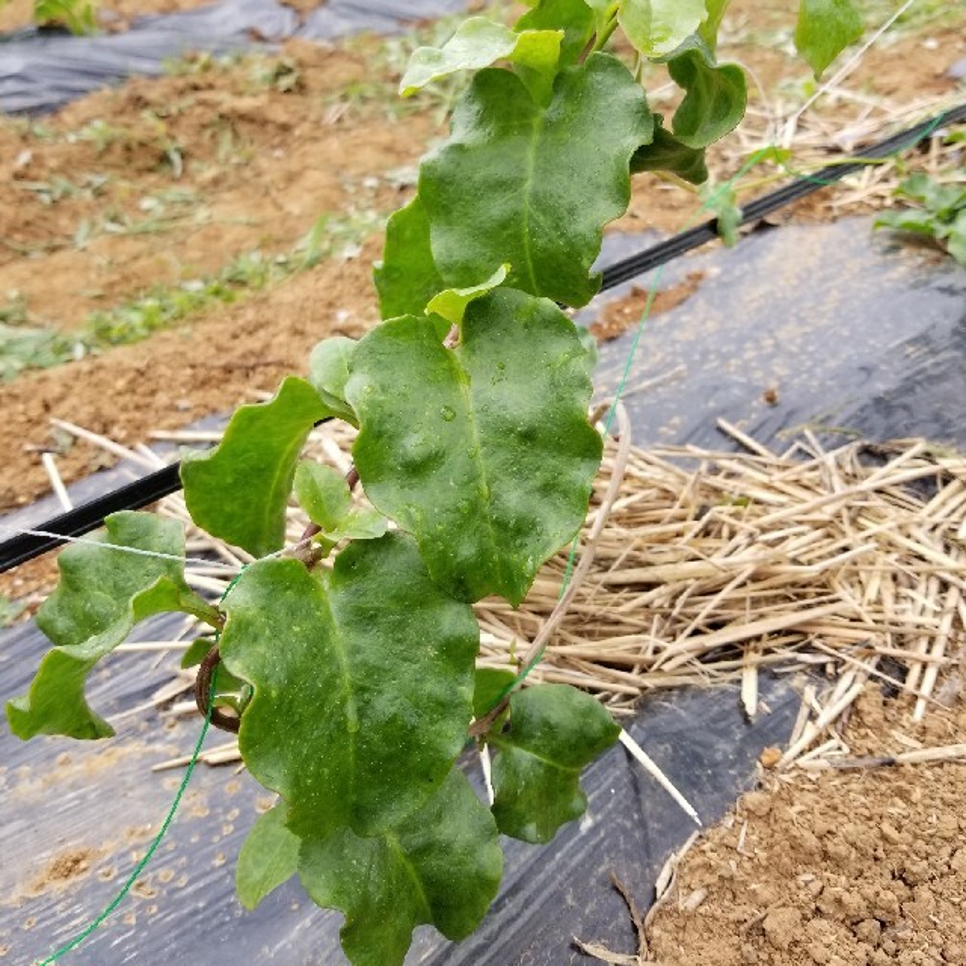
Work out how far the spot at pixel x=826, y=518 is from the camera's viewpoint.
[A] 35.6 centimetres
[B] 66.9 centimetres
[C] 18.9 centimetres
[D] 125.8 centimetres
[B]
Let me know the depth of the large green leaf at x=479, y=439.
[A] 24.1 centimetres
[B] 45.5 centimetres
[B]
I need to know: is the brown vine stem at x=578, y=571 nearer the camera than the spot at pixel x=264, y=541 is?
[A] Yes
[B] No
[B]
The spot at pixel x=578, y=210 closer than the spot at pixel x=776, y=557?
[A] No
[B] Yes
[B]
